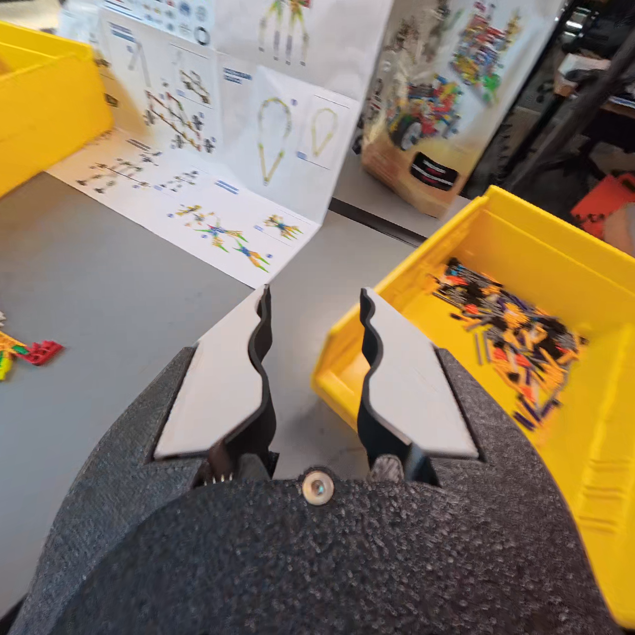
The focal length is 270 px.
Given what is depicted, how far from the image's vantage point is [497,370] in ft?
0.943

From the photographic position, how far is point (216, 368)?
85 mm

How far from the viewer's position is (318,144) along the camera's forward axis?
337 mm

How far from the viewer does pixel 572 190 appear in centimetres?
191.1

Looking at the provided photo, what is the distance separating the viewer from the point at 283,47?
0.972 feet

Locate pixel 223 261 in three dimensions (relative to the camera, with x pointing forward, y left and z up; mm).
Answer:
(332, 117, 70)

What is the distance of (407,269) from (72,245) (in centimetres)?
38.2

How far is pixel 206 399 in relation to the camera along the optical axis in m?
0.074

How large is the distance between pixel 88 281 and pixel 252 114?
289mm

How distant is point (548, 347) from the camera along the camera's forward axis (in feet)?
1.004

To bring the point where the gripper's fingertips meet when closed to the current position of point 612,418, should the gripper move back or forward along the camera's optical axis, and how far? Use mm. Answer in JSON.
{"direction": "forward", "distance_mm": 67}

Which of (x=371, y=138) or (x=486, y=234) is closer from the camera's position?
(x=486, y=234)

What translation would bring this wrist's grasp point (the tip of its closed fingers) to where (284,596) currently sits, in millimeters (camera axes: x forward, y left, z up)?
(-113, 5, -56)

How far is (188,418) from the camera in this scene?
0.069 m

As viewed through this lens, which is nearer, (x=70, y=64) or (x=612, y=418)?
(x=612, y=418)

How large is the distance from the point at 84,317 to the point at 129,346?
2.43 inches

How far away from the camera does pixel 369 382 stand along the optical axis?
8.0 centimetres

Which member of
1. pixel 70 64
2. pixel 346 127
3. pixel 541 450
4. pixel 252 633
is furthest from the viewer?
pixel 70 64

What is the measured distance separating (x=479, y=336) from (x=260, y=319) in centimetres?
29.3

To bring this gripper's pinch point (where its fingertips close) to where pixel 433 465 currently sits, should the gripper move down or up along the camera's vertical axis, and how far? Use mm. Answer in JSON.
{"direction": "down", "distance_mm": 48}

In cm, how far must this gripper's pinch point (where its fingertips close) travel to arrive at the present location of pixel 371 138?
42.4

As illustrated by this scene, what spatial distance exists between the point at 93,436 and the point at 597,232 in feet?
7.740

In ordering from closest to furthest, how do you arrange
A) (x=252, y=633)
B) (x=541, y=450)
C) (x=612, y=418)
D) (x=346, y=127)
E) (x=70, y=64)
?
(x=252, y=633)
(x=612, y=418)
(x=541, y=450)
(x=346, y=127)
(x=70, y=64)

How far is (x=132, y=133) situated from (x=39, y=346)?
1.303 ft

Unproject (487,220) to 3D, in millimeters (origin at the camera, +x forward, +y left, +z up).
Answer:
(320, -204, 117)

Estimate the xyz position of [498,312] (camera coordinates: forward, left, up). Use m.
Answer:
(0.329, -0.223, 0.006)
